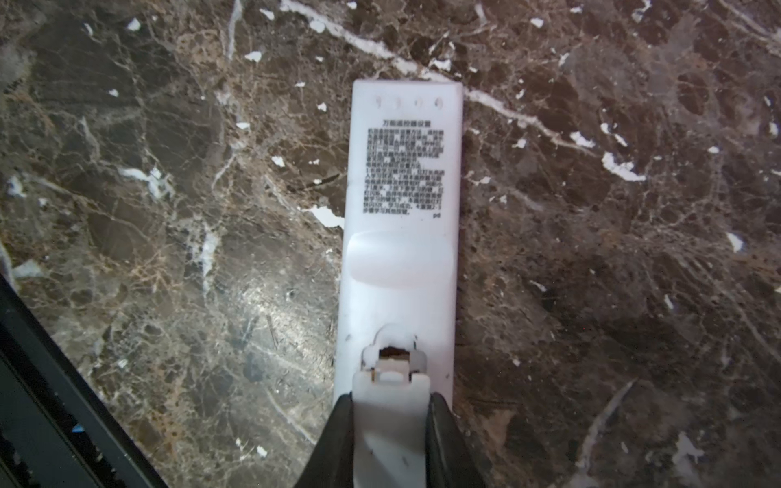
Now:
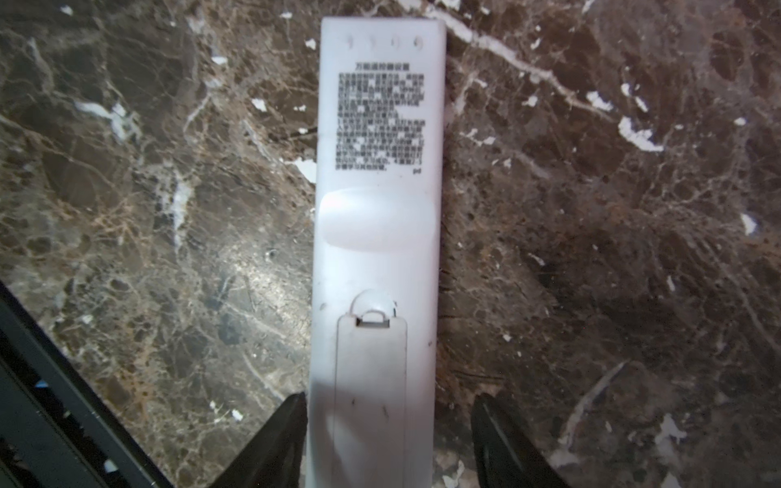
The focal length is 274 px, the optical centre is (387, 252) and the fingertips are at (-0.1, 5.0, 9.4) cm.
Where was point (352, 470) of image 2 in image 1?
out of view
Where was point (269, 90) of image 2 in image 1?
[287, 148]
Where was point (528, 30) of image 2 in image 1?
[512, 83]
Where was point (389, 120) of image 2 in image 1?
[411, 170]
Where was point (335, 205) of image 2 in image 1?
[361, 245]
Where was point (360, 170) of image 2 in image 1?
[385, 213]
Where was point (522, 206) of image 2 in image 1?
[521, 237]
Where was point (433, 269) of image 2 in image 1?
[450, 303]
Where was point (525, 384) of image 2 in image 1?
[538, 407]
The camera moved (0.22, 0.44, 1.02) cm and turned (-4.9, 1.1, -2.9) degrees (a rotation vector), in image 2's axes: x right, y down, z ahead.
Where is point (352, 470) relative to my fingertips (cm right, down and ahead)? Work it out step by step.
Match in image 1: out of view, so can't triangulate
Depth by eye ≈ 9.8 cm
Right of the camera ≈ -1.3 cm
Down from the camera ≈ 7.3 cm
From the fingertips = (right, down, depth) − fingertips = (-1.3, 7.3, 9.8) − (-0.1, 5.0, 9.4) = (-1.2, 2.3, 0.4) cm
Between the fingers? no
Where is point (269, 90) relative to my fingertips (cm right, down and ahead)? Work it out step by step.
Match in image 1: (287, 148)
Lens distortion: small, but non-square pixels can throw off triangulation
Depth by eye ≈ 12.1 cm
Right of the camera ≈ -5.2 cm
Down from the camera ≈ -6.7 cm
From the fingertips = (right, down, depth) − fingertips = (-5.2, -6.7, 12.1) − (-0.1, 5.0, 9.4) = (-5.1, -11.7, 2.7) cm
Between the fingers? no
